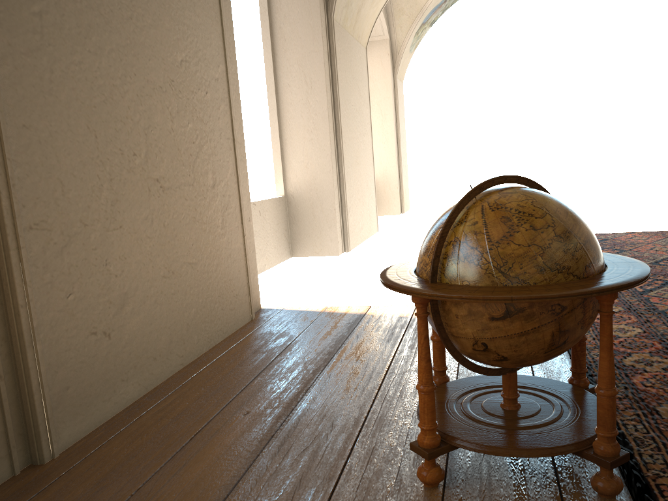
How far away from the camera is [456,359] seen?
2.79 m

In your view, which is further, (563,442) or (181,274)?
(181,274)

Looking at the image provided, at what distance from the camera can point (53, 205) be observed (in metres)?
3.44

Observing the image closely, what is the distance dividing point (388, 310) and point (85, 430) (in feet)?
11.1

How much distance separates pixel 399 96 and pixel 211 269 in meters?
14.3

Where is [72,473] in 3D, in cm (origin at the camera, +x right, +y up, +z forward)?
(-144, -116, 317)

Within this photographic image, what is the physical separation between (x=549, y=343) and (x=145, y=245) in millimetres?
3014

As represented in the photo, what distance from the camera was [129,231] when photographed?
4.18 metres

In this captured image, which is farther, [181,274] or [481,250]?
[181,274]

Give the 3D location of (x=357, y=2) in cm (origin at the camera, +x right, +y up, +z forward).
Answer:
(47, 510, 1134)

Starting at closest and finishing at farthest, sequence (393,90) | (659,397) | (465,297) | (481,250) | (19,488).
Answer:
(465,297) → (481,250) → (19,488) → (659,397) → (393,90)

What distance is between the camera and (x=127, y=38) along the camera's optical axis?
4.23 meters

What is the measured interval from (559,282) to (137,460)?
2.45m

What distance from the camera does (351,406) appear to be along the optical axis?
12.4 feet

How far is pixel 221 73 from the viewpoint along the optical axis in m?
5.75

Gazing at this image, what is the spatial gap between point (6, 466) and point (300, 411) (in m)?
1.69

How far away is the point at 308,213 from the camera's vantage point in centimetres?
1045

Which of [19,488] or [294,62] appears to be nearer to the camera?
[19,488]

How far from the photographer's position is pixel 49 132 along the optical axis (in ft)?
11.3

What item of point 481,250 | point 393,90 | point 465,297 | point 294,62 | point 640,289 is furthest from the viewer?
point 393,90

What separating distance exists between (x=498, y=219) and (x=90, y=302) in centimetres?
262

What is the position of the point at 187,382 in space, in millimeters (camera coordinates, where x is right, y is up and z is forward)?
(-1132, -931, 4469)

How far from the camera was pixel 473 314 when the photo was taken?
2590mm
